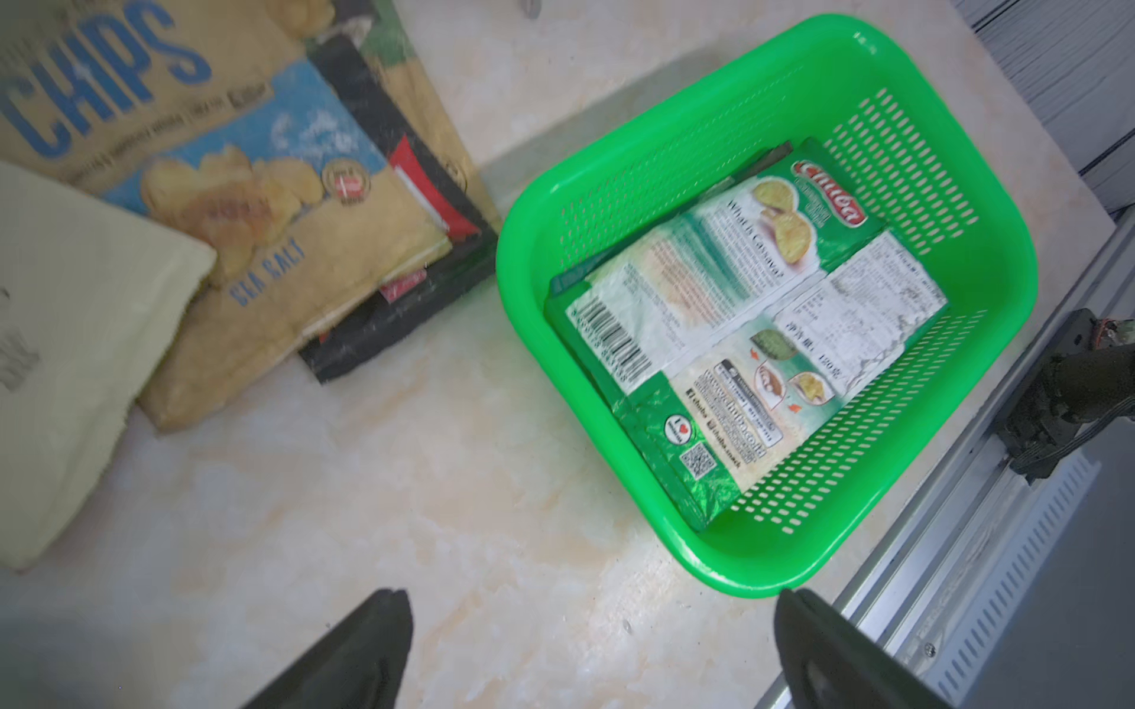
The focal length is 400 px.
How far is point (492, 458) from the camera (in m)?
0.287
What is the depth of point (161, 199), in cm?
23.9
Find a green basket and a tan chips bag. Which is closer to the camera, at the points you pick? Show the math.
Green basket: pixel (833, 84), depth ≈ 32.2 cm
Tan chips bag: pixel (167, 104), depth ≈ 24.0 cm
Compare the depths: 24.0 < 32.2
Answer: tan chips bag
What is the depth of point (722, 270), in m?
0.297
